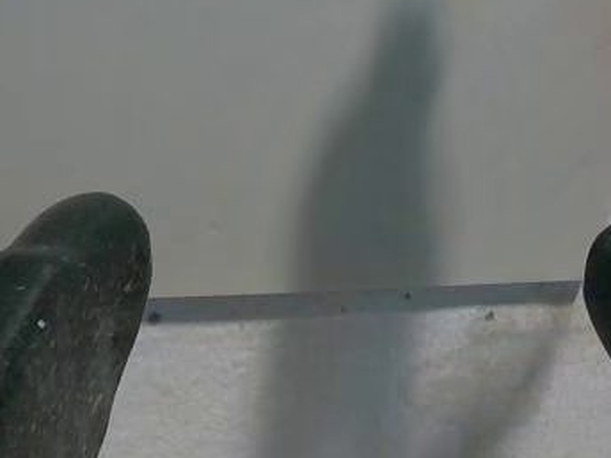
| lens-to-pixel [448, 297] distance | 0.244 metres |
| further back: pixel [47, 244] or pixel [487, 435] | Pixel [487, 435] |
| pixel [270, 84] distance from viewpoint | 0.196 metres |
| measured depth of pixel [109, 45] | 0.182 metres |
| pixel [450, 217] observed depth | 0.229 metres |
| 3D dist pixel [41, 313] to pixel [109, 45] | 0.128 metres |
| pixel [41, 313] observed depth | 0.069 metres |
